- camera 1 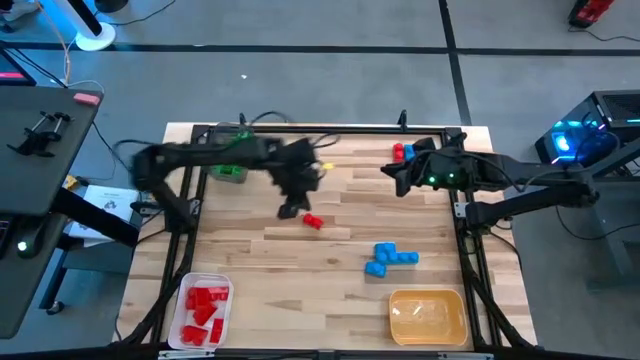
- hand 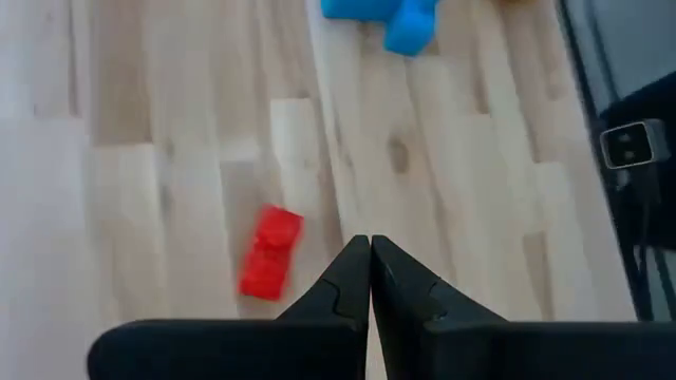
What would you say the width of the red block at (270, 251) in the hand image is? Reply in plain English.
For the red block at (270, 251) in the hand image, the width is 32 mm.

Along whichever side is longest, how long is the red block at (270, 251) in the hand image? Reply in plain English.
At its longest, the red block at (270, 251) in the hand image measures roughly 65 mm.

